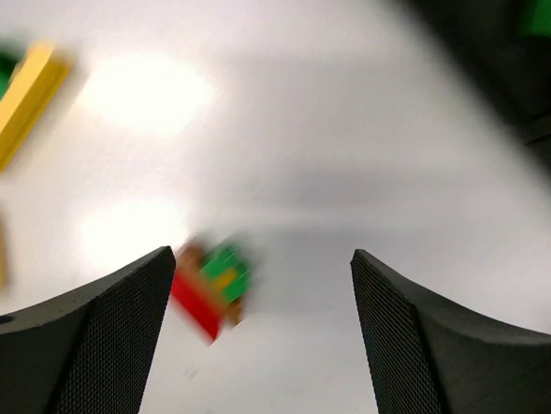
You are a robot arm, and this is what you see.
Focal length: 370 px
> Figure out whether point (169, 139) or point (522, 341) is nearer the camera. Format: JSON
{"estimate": "point (522, 341)"}
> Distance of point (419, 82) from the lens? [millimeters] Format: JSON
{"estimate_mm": 264}
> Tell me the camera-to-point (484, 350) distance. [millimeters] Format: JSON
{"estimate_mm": 56}
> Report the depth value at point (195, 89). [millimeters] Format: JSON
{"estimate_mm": 254}
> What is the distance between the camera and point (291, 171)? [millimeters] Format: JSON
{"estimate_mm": 269}
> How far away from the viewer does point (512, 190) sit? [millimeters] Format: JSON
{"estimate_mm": 285}
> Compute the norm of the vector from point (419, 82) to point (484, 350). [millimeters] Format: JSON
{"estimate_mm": 248}
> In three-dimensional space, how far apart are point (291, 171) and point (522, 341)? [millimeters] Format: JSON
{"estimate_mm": 219}
